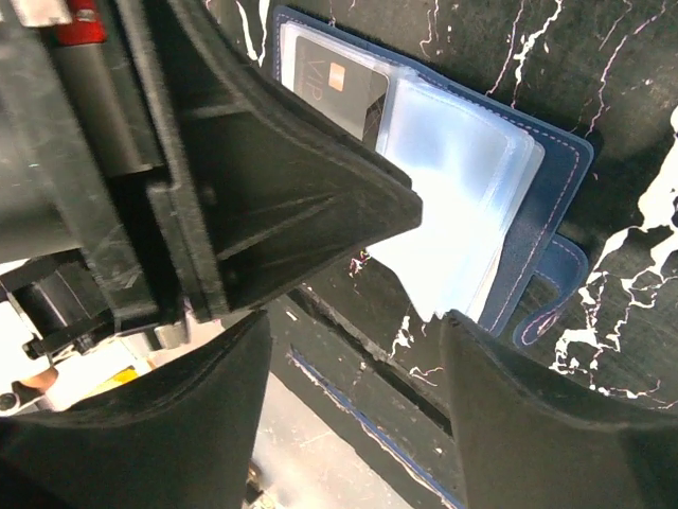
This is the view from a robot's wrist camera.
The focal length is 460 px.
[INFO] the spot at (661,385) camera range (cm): 17.4
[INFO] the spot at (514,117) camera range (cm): 15.8
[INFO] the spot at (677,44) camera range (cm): 12.4
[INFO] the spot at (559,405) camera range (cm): 7.2
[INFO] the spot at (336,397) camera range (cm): 37.6
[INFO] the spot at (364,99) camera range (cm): 20.1
